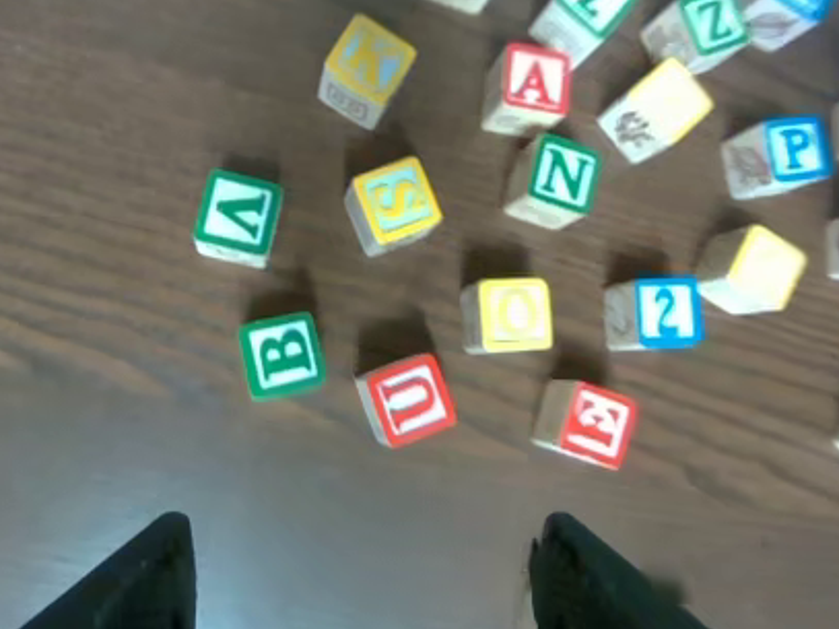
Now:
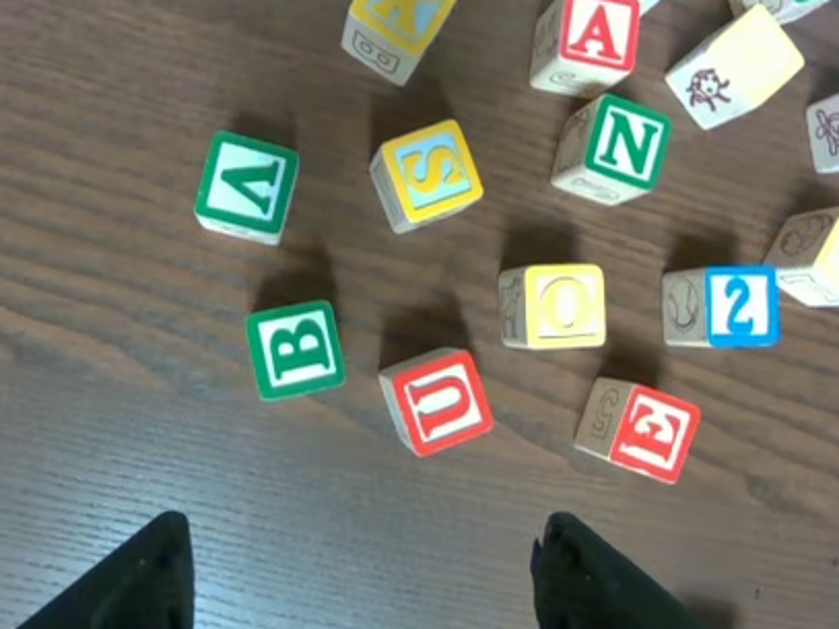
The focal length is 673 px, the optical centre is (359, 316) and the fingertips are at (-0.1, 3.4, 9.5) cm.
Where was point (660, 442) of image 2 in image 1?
[603, 432]
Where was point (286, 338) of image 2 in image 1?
[273, 345]
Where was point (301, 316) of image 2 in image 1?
[287, 326]
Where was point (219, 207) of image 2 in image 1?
[214, 233]
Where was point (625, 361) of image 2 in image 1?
[573, 365]
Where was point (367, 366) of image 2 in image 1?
[345, 370]
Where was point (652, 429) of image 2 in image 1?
[595, 421]
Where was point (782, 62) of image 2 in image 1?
[694, 106]
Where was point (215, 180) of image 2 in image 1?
[211, 210]
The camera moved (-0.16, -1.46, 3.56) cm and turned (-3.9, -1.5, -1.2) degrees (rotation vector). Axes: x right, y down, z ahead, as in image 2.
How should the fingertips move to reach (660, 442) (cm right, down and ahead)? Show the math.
Same point in image 1: (603, 432)
Lens distortion: small
With the camera's turn undone = (603, 432) rotated by (3.9, 1.5, 1.2) degrees = (619, 391)
Disparity in y = 391 − 442 = -51 px
Pixels from centre = 391 − 316 = 75 px
Depth = (focal length × move down − pixels from centre × move ahead) / disparity = (673 × (-1.46) − 75 × 3.56) / (-51) = (-982.58 − 267) / (-51) = -1249.58 / (-51) = 24.5 cm
Right of the camera = (x − centre x) × depth / focal length = (660 − 359) × 24.5 / 673 = 11.0 cm
Down from the camera = (y − centre y) × depth / focal length = (442 − 316) × 24.5 / 673 = 4.6 cm
From the fingertips = (right, down, depth) − fingertips = (11.0, 4.6, 24.5) − (-0.1, 3.4, 9.5) = (11.1, 1.2, 15.0) cm
Between the fingers? no
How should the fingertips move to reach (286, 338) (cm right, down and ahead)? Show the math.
Same point in image 1: (273, 345)
Lens distortion: small
With the camera's turn undone = (273, 345) rotated by (3.9, 1.5, 1.2) degrees = (291, 298)
Disparity in y = 298 − 338 = -40 px
Pixels from centre = 298 − 316 = -18 px
Depth = (focal length × move down − pixels from centre × move ahead) / disparity = (673 × (-1.46) − (-18) × 3.56) / (-40) = (-982.58 − (-64.08)) / (-40) = -918.5 / (-40) = 23.0 cm
Right of the camera = (x − centre x) × depth / focal length = (286 − 359) × 23.0 / 673 = -2.5 cm
Down from the camera = (y − centre y) × depth / focal length = (338 − 316) × 23.0 / 673 = 0.8 cm
From the fingertips = (right, down, depth) − fingertips = (-2.5, 0.8, 23.0) − (-0.1, 3.4, 9.5) = (-2.4, -2.6, 13.5) cm
Between the fingers? no
